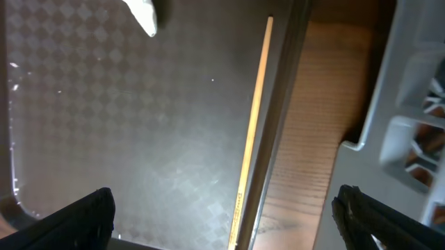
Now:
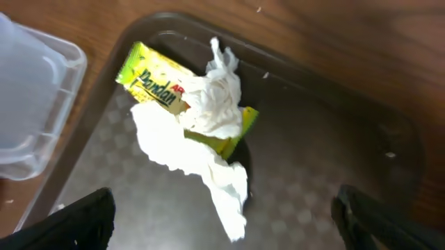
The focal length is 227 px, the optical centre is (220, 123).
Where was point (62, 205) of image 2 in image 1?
[12, 63]
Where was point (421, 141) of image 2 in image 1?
out of view
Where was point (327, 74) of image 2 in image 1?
out of view
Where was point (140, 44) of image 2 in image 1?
out of view
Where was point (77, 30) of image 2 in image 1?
out of view
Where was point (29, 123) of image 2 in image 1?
out of view
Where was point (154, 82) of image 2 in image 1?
out of view
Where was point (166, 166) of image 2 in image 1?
out of view
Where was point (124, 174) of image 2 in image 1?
[48, 17]
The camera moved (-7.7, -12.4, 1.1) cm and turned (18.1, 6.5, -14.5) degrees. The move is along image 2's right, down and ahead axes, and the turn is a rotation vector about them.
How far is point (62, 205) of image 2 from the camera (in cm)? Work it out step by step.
Match in image 1: (12, 63)
Lens distortion: small
With the camera's turn undone = (12, 63) rotated by (-18.1, -6.5, 14.5) degrees = (-8, 78)
Disparity in y = 78 - 205 = -127 px
Pixels from centre = 78 - 123 = -45 px
Depth = (focal length * move down - pixels from centre * move ahead) / disparity = (227 * (-12.4) - (-45) * 1.1) / (-127) = (-2814.8 - (-49.5)) / (-127) = -2765.3 / (-127) = 21.8 cm
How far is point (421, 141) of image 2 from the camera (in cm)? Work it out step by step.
Match in image 1: out of view, so can't triangulate
Depth by eye ~ 21.0 cm
